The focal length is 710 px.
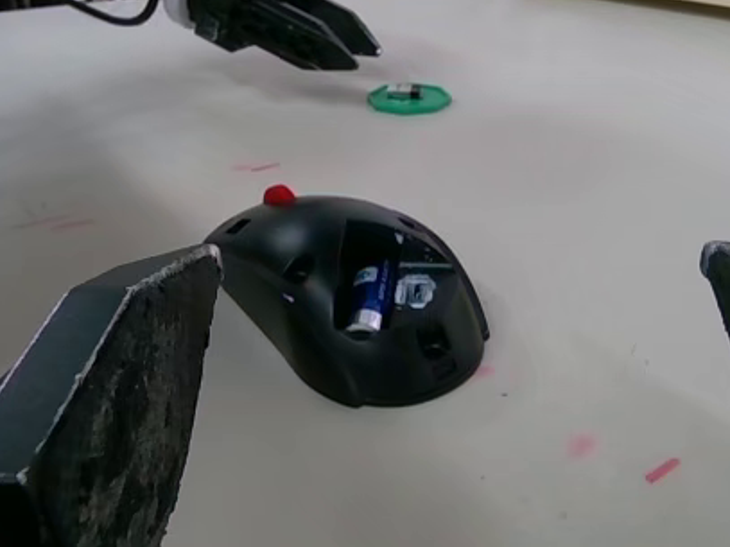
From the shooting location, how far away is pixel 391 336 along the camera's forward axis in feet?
0.65

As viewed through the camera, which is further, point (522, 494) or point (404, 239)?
point (404, 239)

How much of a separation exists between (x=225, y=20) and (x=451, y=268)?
10.32 inches

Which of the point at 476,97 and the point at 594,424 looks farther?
the point at 476,97

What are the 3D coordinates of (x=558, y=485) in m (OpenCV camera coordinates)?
(0.048, 0.052, 0.176)

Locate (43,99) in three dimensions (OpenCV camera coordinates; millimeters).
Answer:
(-203, -110, 444)

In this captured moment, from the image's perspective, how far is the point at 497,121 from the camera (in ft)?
1.30

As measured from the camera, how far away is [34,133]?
0.40 meters

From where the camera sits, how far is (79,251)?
28.4cm

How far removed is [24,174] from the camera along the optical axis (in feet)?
1.15

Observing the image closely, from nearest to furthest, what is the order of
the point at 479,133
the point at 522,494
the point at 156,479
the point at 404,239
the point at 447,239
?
the point at 156,479 → the point at 522,494 → the point at 404,239 → the point at 447,239 → the point at 479,133

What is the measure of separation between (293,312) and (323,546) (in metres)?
0.07

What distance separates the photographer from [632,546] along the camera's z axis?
15.9 centimetres

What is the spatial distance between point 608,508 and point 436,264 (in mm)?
84

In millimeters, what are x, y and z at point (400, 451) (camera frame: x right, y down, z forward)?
(10, 47, 189)

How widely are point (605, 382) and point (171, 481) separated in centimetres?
15.7

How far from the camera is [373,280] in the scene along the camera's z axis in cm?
21.1

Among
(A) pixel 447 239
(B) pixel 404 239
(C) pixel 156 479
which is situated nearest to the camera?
(C) pixel 156 479

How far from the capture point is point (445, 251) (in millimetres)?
222

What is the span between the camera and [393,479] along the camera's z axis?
0.18 metres

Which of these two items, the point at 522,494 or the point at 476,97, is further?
the point at 476,97

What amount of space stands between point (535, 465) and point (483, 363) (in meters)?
0.04

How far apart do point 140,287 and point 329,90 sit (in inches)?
15.18
